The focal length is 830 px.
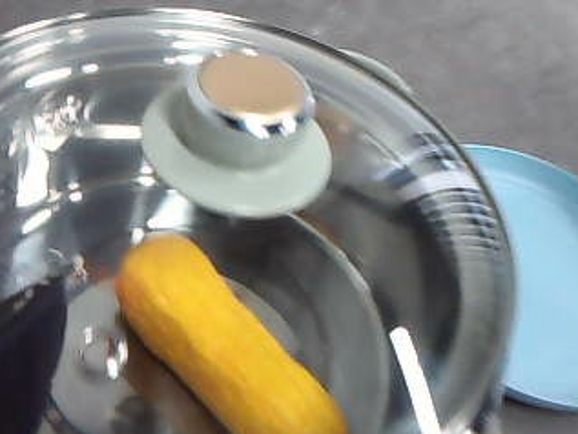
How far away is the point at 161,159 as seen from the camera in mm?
301

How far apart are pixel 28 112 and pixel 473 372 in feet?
0.680

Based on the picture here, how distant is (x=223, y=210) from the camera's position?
297 millimetres

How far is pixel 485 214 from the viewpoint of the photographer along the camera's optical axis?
362mm

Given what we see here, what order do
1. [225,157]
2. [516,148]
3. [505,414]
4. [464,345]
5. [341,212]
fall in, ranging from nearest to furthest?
[225,157] < [464,345] < [341,212] < [505,414] < [516,148]

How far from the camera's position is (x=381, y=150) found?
0.397m

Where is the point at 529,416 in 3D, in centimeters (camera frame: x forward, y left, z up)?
(46.3, -13.3, -11.0)

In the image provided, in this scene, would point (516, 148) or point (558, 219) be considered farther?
point (516, 148)

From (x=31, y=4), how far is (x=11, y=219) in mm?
318

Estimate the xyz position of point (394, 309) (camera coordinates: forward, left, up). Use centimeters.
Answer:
(41.6, -5.3, -4.6)

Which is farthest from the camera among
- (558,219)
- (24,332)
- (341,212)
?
(558,219)

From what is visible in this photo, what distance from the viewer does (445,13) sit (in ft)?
2.414

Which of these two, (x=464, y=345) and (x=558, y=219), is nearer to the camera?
(x=464, y=345)

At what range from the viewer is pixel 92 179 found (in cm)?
36.9

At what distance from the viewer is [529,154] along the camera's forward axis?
62.4 cm

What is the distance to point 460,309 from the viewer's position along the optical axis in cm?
33.9

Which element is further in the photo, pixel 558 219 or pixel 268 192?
pixel 558 219

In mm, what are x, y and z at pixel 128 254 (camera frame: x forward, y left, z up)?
(384, 72, -16)

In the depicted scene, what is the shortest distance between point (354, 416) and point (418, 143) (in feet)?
0.418

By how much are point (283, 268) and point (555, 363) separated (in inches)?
6.83

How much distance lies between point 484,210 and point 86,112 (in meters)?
0.180

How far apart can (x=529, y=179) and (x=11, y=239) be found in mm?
371

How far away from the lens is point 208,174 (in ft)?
0.980
